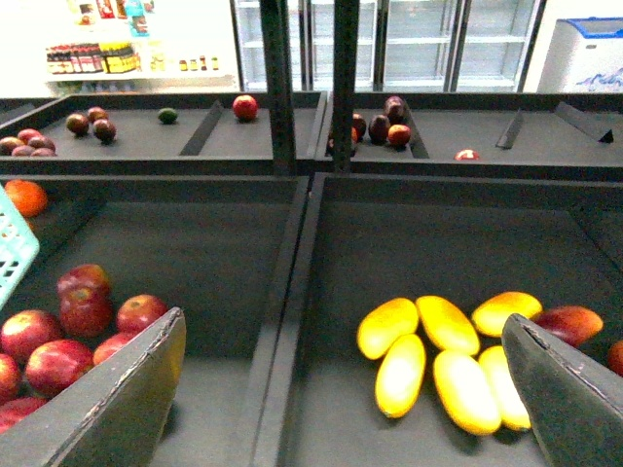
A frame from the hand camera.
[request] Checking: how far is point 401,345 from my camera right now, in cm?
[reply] 54.0cm.
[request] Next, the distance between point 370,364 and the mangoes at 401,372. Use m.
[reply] 0.078m.
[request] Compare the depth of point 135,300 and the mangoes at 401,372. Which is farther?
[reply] Point 135,300.
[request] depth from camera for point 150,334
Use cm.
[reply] 8.6cm.
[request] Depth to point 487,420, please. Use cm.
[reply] 44.1cm.
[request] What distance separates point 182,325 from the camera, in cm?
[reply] 9.8cm.
